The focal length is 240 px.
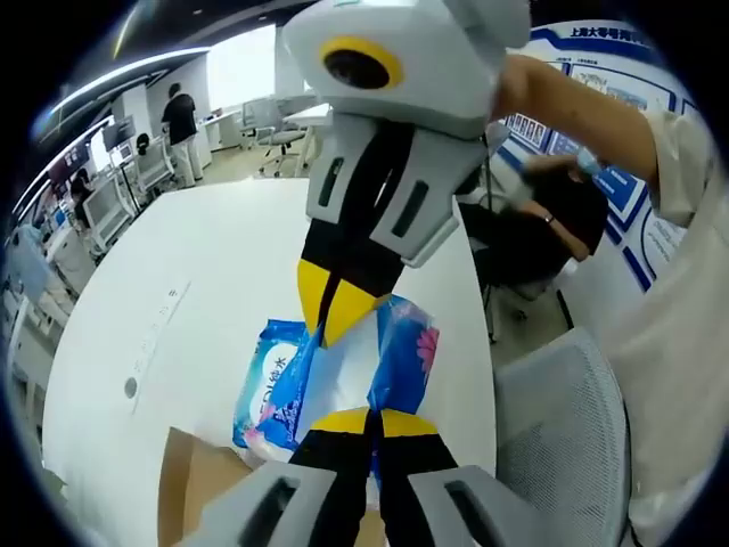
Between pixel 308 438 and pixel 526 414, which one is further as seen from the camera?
pixel 526 414

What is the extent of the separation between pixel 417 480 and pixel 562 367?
0.944 feet

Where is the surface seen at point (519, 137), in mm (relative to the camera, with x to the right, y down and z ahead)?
(1592, -1767, 1851)

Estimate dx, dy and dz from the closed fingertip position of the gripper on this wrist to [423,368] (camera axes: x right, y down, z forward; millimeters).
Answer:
(31, -8, 14)

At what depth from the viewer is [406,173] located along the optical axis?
0.094 m

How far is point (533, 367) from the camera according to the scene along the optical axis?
266mm

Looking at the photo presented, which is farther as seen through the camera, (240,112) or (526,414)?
(240,112)

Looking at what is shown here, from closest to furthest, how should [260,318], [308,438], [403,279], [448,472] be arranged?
[448,472] → [308,438] → [260,318] → [403,279]

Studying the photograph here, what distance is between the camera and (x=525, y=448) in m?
0.237

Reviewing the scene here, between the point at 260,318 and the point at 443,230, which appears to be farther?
the point at 260,318

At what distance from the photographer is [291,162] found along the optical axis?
248.1 centimetres

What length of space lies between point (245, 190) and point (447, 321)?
67.8 centimetres

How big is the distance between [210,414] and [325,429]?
0.287 meters

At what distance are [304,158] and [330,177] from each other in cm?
264.0

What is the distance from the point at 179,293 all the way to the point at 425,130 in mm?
503

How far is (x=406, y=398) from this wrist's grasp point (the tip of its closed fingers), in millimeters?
21

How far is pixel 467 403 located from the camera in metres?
0.288

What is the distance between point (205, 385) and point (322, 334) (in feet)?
0.923

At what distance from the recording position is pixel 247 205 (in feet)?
1.810

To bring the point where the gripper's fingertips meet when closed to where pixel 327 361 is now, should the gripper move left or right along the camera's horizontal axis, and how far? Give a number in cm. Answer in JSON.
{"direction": "left", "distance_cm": 2.5}

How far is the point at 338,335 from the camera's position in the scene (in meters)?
0.124

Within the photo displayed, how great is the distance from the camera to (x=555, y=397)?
0.736 ft

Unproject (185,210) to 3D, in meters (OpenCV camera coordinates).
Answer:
(-0.617, -0.281, 0.554)

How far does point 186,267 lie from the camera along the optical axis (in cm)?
40.5

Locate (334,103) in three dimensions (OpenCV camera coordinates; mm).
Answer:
(-19, -91, 84)

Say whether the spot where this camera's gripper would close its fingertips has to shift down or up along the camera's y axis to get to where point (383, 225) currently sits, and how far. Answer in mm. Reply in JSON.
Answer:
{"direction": "up", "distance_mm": 82}

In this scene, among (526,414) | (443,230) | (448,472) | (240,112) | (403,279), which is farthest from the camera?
(240,112)
